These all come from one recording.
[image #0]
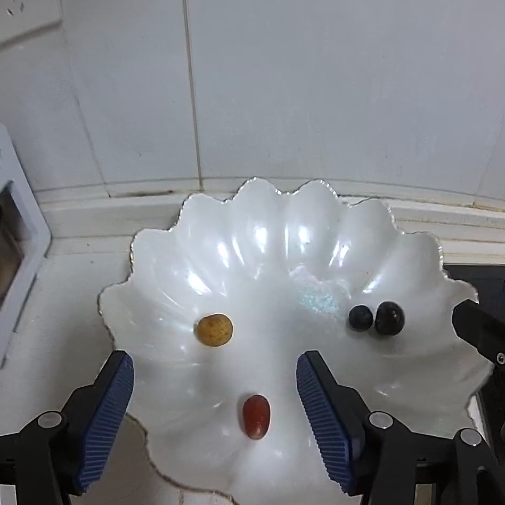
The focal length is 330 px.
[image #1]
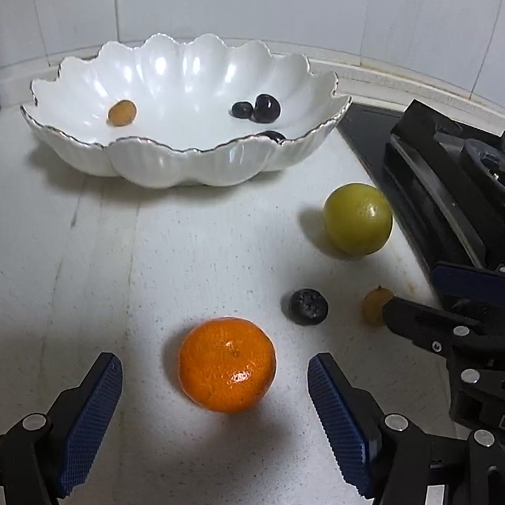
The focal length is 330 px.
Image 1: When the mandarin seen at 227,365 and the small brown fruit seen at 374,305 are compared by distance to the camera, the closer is the mandarin.
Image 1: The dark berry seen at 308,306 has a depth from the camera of 174 millimeters.
